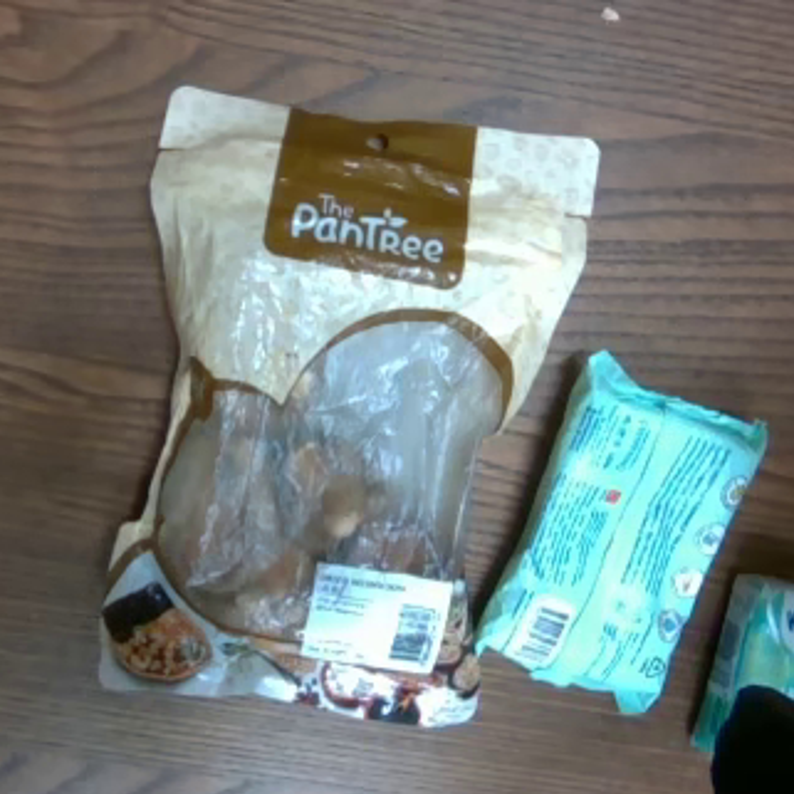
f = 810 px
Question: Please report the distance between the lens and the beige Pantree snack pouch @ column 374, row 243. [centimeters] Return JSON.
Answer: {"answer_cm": 28.0}

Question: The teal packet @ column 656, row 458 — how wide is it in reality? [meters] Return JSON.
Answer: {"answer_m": 0.072}

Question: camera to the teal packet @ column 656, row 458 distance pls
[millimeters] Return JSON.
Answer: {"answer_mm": 292}

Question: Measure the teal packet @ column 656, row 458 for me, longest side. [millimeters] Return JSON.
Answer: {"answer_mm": 120}

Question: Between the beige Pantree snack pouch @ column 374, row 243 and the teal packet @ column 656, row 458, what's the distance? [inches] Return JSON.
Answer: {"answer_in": 5.1}

